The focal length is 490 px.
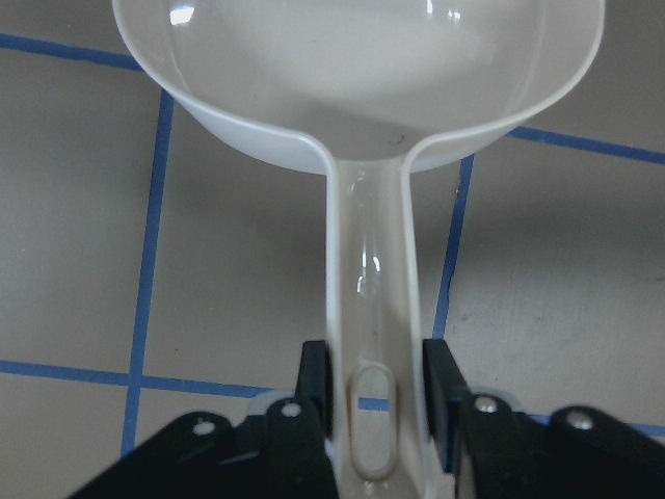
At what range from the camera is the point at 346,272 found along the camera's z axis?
0.167 m

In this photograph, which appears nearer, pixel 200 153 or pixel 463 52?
pixel 463 52

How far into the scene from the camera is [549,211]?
1.338 ft

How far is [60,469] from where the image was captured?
1.243ft

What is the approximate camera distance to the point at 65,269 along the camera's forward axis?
1.199 ft

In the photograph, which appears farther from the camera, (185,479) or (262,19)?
(262,19)

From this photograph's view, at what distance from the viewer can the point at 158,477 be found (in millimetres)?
88

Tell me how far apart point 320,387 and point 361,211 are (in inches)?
2.72

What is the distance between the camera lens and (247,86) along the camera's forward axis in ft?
0.766

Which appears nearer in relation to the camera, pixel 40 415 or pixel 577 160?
pixel 40 415

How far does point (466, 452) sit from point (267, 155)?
0.128 m

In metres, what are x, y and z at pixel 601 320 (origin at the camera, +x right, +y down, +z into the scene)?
(0.228, 0.063, 0.424)

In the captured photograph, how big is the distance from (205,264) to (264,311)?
0.059 m

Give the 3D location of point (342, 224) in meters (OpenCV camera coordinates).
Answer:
(0.001, -0.008, 0.169)

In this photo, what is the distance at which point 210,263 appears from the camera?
0.378 metres

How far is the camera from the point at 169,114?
364 millimetres

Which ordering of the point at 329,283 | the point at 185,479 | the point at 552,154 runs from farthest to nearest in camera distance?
1. the point at 552,154
2. the point at 329,283
3. the point at 185,479

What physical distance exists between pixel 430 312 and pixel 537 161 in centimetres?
15.3

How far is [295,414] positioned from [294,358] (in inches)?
11.56

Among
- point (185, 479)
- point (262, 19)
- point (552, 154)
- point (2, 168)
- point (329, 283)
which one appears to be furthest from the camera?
point (552, 154)

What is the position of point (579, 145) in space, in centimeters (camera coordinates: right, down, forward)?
(19.9, -8.6, 40.5)

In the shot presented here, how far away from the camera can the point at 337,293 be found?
155 millimetres

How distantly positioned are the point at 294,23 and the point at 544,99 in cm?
12.6
